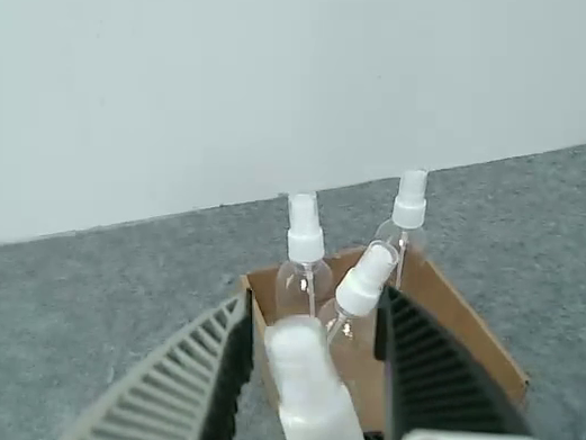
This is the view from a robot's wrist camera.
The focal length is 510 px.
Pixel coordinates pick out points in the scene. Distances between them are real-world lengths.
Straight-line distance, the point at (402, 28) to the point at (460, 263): 9.0 inches.
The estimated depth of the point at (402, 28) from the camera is 19.1 inches.
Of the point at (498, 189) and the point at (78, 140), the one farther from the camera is the point at (498, 189).
